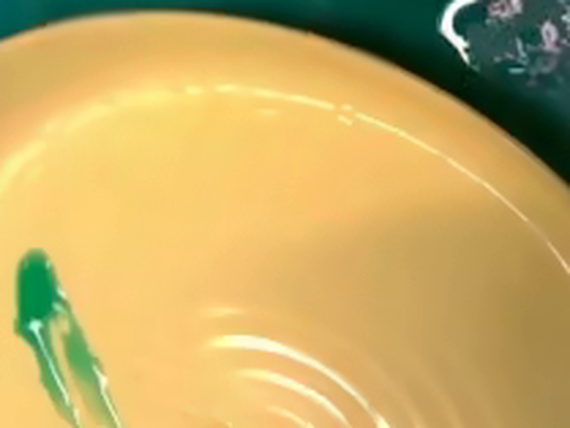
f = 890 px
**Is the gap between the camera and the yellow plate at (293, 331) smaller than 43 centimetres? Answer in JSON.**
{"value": true}

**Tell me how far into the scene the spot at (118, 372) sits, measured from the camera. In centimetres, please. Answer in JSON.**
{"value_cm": 19.1}

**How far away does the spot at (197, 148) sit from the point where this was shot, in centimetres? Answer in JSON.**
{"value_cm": 16.9}

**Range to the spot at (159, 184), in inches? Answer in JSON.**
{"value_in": 6.9}

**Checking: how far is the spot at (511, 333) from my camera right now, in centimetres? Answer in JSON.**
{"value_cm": 15.7}

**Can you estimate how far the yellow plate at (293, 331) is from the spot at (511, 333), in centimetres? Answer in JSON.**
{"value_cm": 4.3}

